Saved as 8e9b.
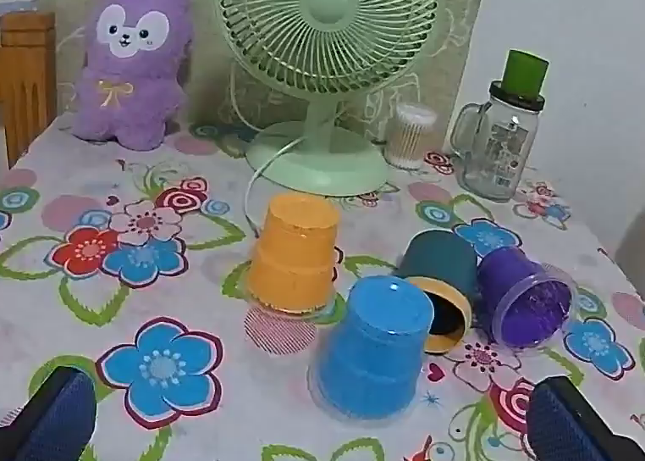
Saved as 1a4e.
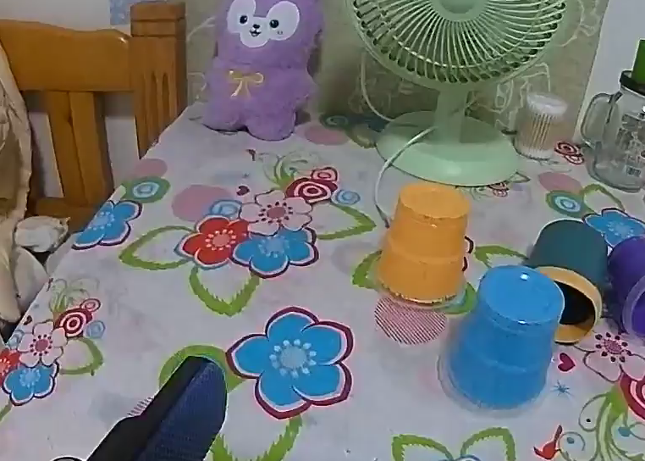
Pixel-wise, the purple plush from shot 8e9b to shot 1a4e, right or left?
right
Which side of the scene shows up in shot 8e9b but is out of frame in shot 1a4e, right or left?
right
